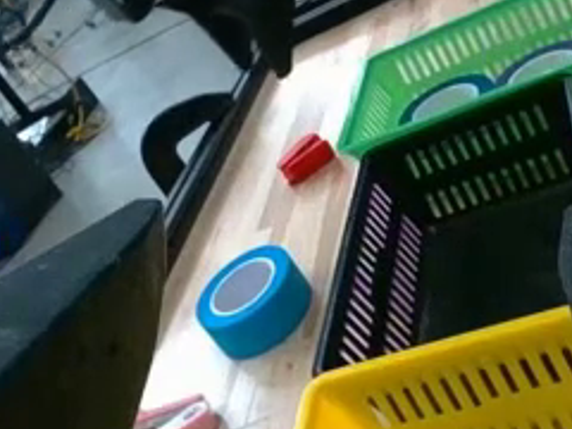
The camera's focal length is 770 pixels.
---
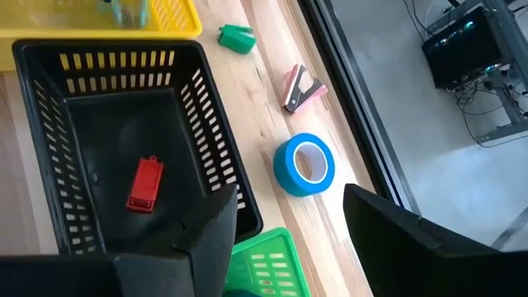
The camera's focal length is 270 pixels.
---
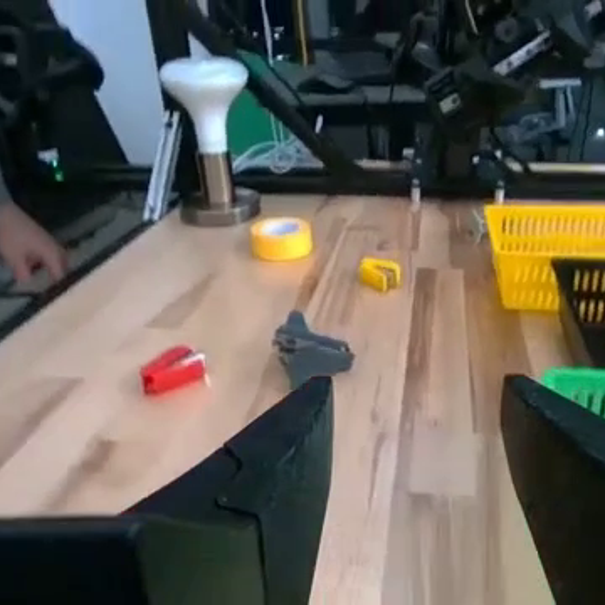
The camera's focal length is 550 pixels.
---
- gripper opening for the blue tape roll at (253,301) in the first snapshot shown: 2 inches
